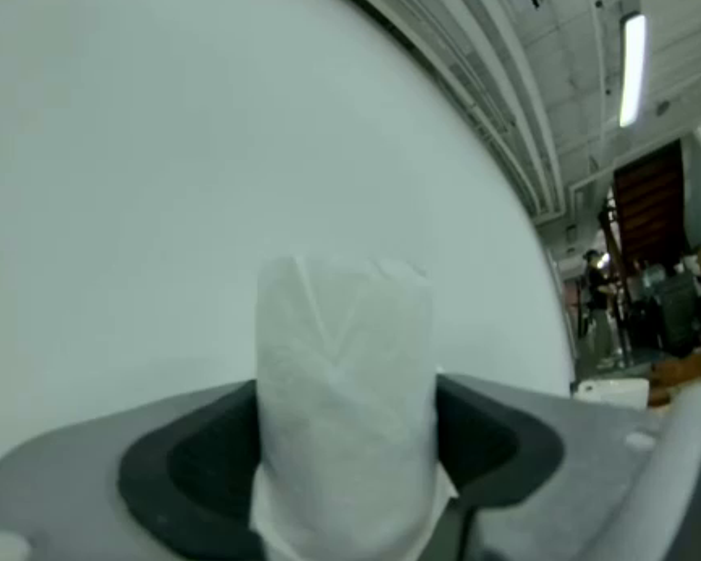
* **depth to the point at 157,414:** 6cm.
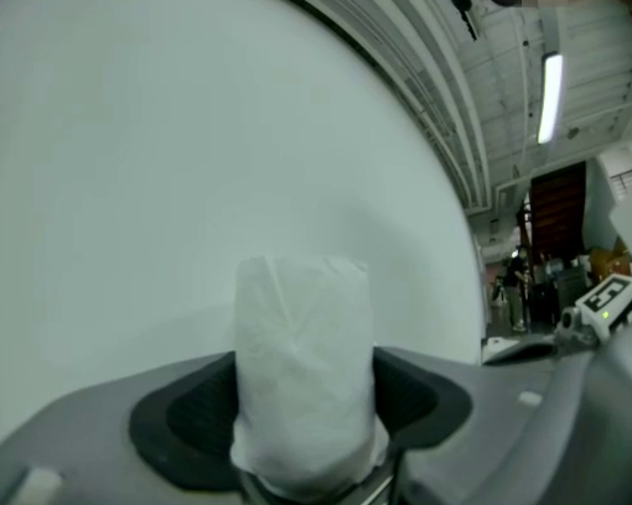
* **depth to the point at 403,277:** 35cm.
